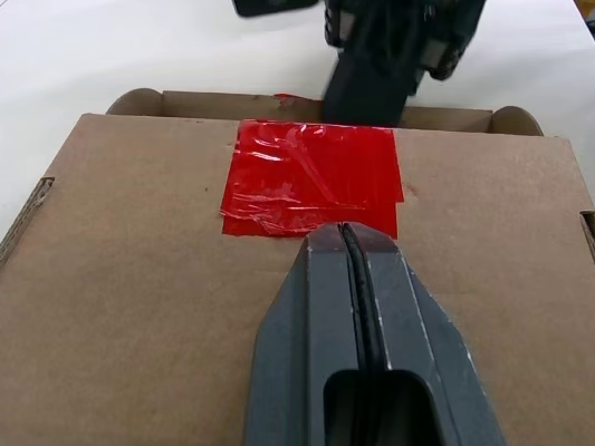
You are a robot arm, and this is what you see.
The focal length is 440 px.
Q: Farther one, point 134,223 or point 456,59? Tell me briefly.
A: My answer is point 456,59.
Q: Can you measure point 76,304 to point 134,223? Tell me briefly.
A: My estimate is 0.9 inches.
Q: Between point 512,343 and point 94,209, what's the distance? Tell me briefly.
A: It comes to 4.1 inches.
Q: What's farther from the viewpoint: point 94,209 or point 90,328? Tell me briefly.
A: Point 94,209 is further away.
Q: How far into the scene is point 57,220, counting from the camera? Tell me briefly.
A: Somewhere near 4.4 inches.
Q: Looking at this photo, what's the depth of point 512,343? Tell me briefly.
A: It's roughly 3.5 inches from the lens.
Q: If I'm looking through this camera, how far away is point 76,304? Tell me briefly.
A: The camera is 3.8 inches from point 76,304.
Q: Between point 456,59 and point 90,328, how far is it? Tell me briefly.
A: It's about 5.7 inches.
